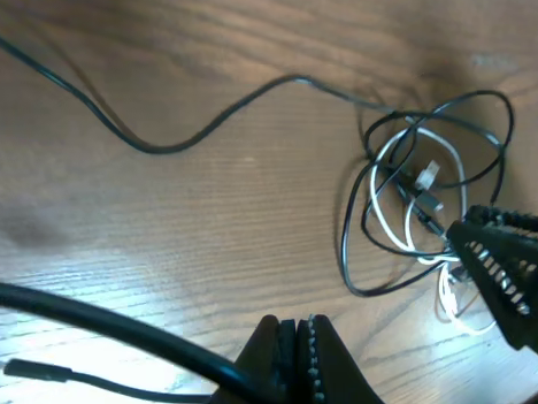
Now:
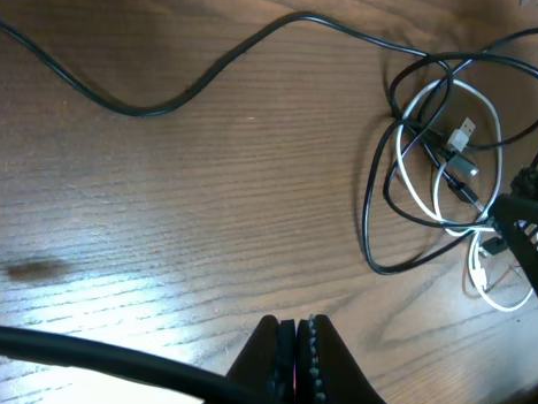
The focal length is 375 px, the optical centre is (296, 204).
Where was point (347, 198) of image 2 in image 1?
[330, 228]
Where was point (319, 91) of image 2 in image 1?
[305, 137]
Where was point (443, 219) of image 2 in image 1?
[414, 249]
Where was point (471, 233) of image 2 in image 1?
[442, 262]
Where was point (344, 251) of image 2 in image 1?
[326, 274]
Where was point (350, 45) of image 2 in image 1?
[331, 100]
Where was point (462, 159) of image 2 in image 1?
[428, 195]
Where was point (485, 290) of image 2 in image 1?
[456, 315]
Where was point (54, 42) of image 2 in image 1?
[96, 97]
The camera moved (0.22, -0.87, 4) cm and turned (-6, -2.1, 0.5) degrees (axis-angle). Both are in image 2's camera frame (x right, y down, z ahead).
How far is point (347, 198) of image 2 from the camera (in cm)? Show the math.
Same point in image 1: (330, 228)
Lens distortion: small
Without the rotation = (330, 228) rotated by (6, 2.1, -0.5) degrees = (344, 188)
Parallax in y = 188 - 198 = -10 px
Pixels from centre = 188 - 204 = -16 px
Depth = (focal length * move down - pixels from centre * move ahead) / parallax = (375 * (-0.87) - (-16) * 4) / (-10) = (-326.25 - (-64)) / (-10) = -262.25 / (-10) = 26.2 cm
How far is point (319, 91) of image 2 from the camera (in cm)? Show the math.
Same point in image 1: (305, 137)
Lens distortion: small
Without the rotation = (305, 137) rotated by (6, 2.1, -0.5) degrees = (318, 95)
Parallax in y = 95 - 91 = 4 px, too small to triangulate
Depth by eye: about 23.3 cm
